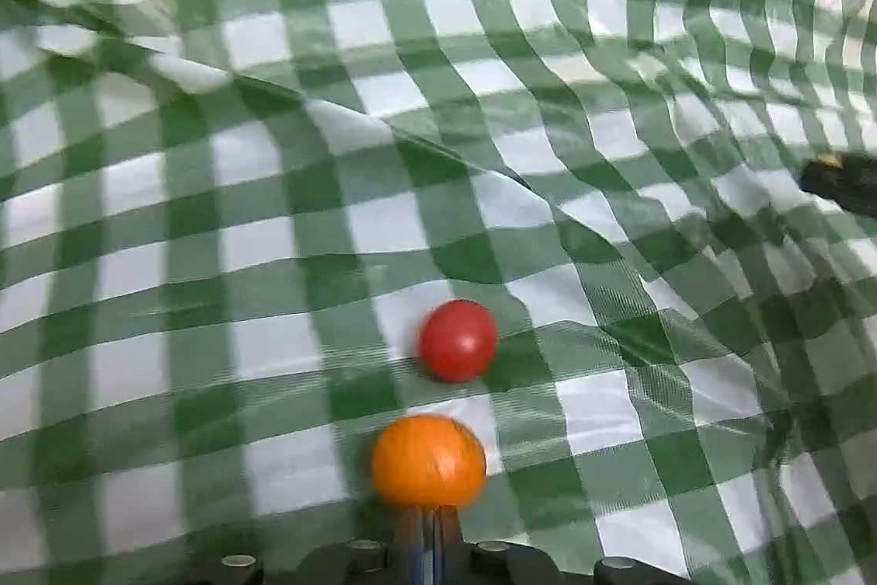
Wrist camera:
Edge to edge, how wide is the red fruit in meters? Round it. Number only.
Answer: 0.03
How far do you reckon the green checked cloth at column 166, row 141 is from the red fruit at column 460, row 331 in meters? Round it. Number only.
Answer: 0.19
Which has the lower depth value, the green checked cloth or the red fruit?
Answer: red fruit
